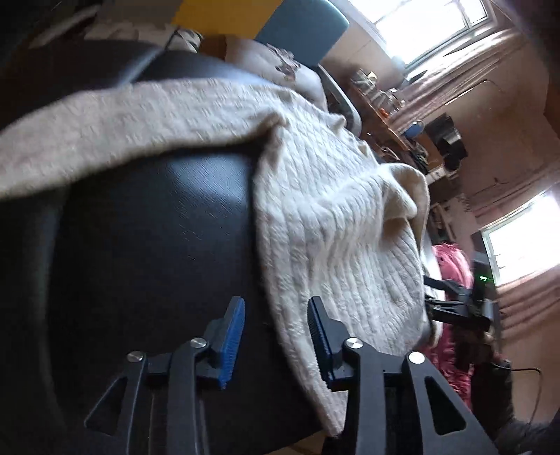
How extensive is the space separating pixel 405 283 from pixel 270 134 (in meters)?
0.266

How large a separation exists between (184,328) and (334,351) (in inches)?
3.52

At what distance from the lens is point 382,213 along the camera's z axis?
265 millimetres

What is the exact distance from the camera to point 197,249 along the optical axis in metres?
0.141

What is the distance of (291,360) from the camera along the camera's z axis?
0.139 m

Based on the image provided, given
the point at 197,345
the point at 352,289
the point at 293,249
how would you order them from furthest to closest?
the point at 352,289 > the point at 293,249 > the point at 197,345

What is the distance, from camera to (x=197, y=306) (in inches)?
4.95

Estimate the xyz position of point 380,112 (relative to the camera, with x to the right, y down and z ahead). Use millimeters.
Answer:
(713, -895, 1140)

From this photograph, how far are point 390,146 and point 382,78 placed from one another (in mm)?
592

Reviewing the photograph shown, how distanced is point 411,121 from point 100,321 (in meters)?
2.041

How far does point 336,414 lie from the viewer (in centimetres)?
13.0

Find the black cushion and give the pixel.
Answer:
(151, 245)

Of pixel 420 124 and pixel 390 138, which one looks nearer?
pixel 390 138

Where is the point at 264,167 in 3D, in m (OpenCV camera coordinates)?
(-0.011, -0.073, 0.198)

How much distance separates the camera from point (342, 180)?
0.311 metres

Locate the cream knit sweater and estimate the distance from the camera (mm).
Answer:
(335, 224), 197 mm

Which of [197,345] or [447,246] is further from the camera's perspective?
[447,246]

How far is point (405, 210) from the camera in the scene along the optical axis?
12.16 inches

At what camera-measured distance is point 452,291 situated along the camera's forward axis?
0.301 metres
